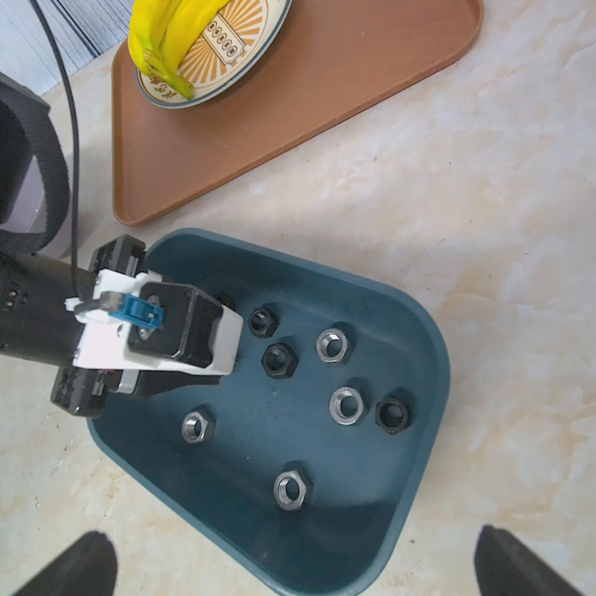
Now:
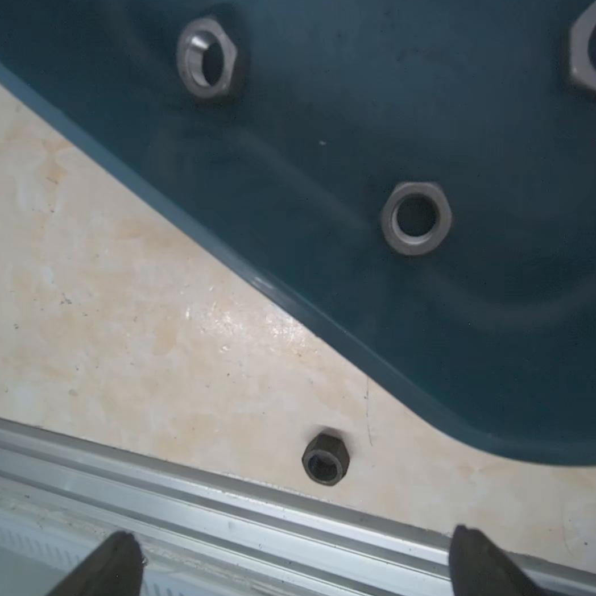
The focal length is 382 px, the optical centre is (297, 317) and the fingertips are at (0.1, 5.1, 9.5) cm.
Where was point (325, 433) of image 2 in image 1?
out of view
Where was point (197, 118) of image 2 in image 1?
[189, 453]
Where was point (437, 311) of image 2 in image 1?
[309, 544]
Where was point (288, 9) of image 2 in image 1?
[230, 404]
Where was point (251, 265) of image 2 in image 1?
[212, 530]
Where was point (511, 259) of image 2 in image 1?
[343, 507]
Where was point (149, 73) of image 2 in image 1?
[168, 436]
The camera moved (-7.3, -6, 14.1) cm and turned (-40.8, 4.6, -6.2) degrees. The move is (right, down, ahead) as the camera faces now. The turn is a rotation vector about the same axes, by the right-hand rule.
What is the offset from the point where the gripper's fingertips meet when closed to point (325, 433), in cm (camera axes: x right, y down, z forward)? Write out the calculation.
Match in image 1: out of view, so can't triangulate
Depth by eye ≈ 19.9 cm
Right of the camera ≈ 1.5 cm
Down from the camera ≈ 5.6 cm
Offset = (right, down, depth) − fingertips = (1.5, 5.6, 19.9) − (0.1, 5.1, 9.5) = (1.4, 0.5, 10.4) cm
Would the fingertips close on that exact spot? no
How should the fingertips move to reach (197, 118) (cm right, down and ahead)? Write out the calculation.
Match in image 1: (189, 453)
Lens distortion: small, but non-square pixels can throw off triangulation
Depth by eye ≈ 15.2 cm
Right of the camera ≈ -4.0 cm
Down from the camera ≈ -7.4 cm
Offset = (right, down, depth) − fingertips = (-4.0, -7.4, 15.2) − (0.1, 5.1, 9.5) = (-4.1, -12.5, 5.7) cm
Would the fingertips close on that exact spot? no
